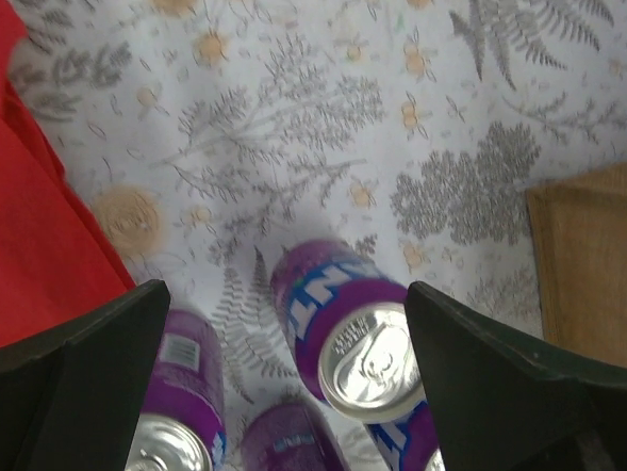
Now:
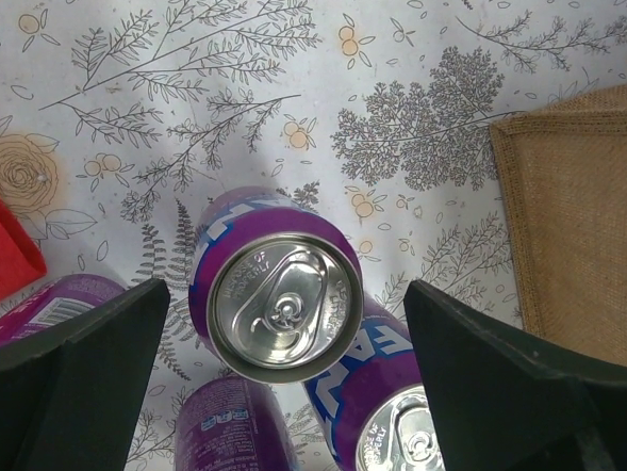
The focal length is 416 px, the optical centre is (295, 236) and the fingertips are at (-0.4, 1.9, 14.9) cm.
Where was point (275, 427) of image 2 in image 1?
[334, 450]
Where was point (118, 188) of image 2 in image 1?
[207, 235]
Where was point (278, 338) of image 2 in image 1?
[370, 386]
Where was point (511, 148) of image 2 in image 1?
[545, 212]
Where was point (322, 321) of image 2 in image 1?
[405, 374]
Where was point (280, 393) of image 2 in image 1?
[331, 418]
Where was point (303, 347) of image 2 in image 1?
[389, 394]
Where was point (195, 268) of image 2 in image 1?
[290, 318]
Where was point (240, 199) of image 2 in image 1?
[326, 260]
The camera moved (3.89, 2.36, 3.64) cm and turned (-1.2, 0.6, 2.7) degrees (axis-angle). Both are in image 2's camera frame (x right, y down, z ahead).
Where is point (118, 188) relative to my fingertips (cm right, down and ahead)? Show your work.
Same point in image 1: (207, 235)
Lens distortion: small
Without the rotation = (207, 235) rotated by (1.2, -0.6, -2.7) degrees = (202, 231)
Disparity in x = 202 − 118 = 84 px
Pixels from centre = 202 − 295 = -93 px
Depth = (focal length × move right − pixels from centre × move ahead) ÷ disparity = (416 × 3.89 − (-93) × 3.64) ÷ 84 = (1618.24 − (-338.52)) ÷ 84 = 1956.76 ÷ 84 = 23.3 cm
Right of the camera = (x − centre x) × depth ÷ focal length = (118 − 295) × 23.3 ÷ 416 = -9.9 cm
Down from the camera = (y − centre y) × depth ÷ focal length = (188 − 236) × 23.3 ÷ 416 = -2.7 cm
Offset = (right, down, depth) − fingertips = (-9.9, -2.7, 23.3) − (-0.4, 1.9, 14.9) = (-9.5, -4.6, 8.4) cm
Between the fingers? no
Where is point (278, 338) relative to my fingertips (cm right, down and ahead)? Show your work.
Same point in image 1: (370, 386)
Lens distortion: small
Without the rotation = (370, 386) rotated by (1.2, -0.6, -2.7) degrees = (372, 372)
Disparity in x = 372 − 278 = 94 px
Pixels from centre = 372 − 295 = 77 px
Depth = (focal length × move right − pixels from centre × move ahead) ÷ disparity = (416 × 3.89 − 77 × 3.64) ÷ 94 = (1618.24 − 280.28) ÷ 94 = 1337.96 ÷ 94 = 14.2 cm
Right of the camera = (x − centre x) × depth ÷ focal length = (278 − 295) × 14.2 ÷ 416 = -0.6 cm
Down from the camera = (y − centre y) × depth ÷ focal length = (338 − 236) × 14.2 ÷ 416 = 3.5 cm
Offset = (right, down, depth) − fingertips = (-0.6, 3.5, 14.2) − (-0.4, 1.9, 14.9) = (-0.2, 1.6, -0.7) cm
Between the fingers? yes
